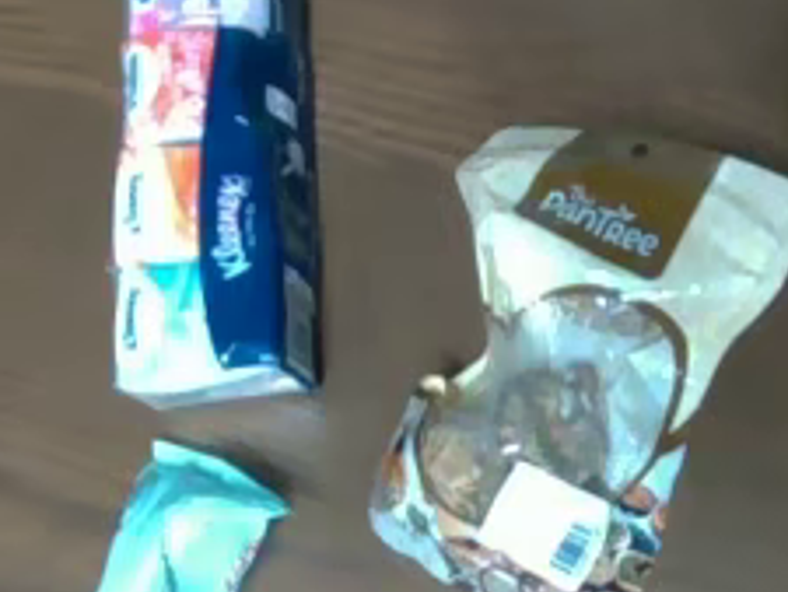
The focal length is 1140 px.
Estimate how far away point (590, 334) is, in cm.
48.1
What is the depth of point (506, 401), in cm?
46.8
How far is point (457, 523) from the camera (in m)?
0.46
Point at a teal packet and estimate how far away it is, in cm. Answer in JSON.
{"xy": [201, 509], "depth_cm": 45.8}
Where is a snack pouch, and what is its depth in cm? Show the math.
Pixel: (639, 229)
Endpoints: (461, 582), (660, 142)
Size in the image = sqrt((660 - 461)^2 + (582 - 142)^2) = 483 px
True size ≈ 20.3 cm
Distance = focal length * true size / size in the image = 1140 * 20.3 / 483 = 47.9 cm
